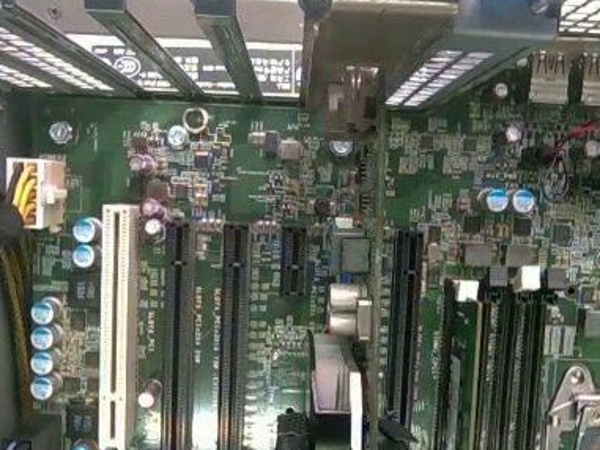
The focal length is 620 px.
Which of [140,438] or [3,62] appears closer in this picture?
[3,62]

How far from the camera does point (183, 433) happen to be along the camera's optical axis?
22.7cm

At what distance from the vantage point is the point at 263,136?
8.86 inches

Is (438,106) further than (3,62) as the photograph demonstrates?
Yes

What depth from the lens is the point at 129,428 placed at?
0.720ft

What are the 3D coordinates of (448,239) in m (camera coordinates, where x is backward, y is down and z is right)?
(-0.226, 0.006, 0.054)

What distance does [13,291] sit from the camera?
0.717ft

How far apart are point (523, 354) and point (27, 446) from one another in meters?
0.178

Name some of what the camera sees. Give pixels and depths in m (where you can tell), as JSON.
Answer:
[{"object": "motherboard", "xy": [597, 194], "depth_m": 0.226}, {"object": "gpu", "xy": [342, 367]}]

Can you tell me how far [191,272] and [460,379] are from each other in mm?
107

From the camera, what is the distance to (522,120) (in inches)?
8.77

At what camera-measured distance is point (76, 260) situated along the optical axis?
0.722ft

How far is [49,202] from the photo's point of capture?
207 millimetres

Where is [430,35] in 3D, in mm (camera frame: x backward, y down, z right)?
(-122, -37, 26)

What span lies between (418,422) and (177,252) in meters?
0.109

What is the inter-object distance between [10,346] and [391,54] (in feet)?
0.568

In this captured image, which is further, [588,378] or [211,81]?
[588,378]

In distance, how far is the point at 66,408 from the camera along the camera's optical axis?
8.87 inches
